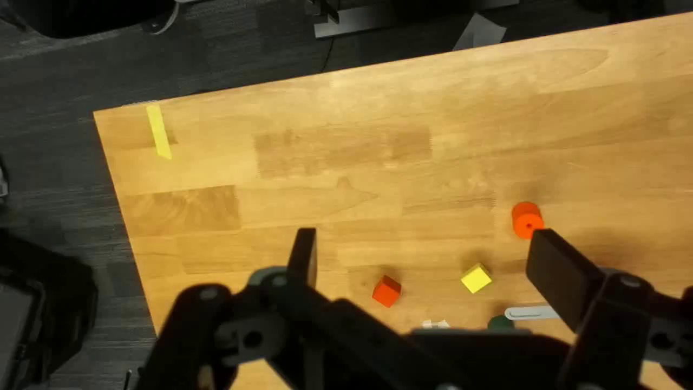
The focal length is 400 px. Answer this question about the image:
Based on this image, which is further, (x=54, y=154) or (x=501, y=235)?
(x=54, y=154)

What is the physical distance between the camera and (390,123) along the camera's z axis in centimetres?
57.3

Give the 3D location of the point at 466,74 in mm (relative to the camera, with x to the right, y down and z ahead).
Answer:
(159, -166, 536)

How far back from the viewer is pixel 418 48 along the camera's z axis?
1213mm

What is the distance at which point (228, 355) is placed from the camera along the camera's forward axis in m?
0.112

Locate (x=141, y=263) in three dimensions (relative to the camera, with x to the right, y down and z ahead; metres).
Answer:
(-0.380, 0.121, 0.729)

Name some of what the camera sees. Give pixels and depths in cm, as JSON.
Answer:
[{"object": "orange block", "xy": [387, 291], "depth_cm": 60.4}]

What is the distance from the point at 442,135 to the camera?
1.846 feet

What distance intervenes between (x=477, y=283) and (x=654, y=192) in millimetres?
259

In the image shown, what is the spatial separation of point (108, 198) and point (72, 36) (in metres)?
0.732

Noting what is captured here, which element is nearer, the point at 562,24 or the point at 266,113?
the point at 266,113

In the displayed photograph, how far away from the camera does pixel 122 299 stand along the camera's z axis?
1.725 metres

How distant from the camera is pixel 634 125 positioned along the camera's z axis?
1.673 ft

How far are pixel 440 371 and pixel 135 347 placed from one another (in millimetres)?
2058

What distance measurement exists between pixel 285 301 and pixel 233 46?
139.7cm

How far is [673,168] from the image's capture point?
0.513 metres

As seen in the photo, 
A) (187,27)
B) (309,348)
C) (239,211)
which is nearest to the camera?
(309,348)

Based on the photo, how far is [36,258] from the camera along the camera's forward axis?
166.7 cm
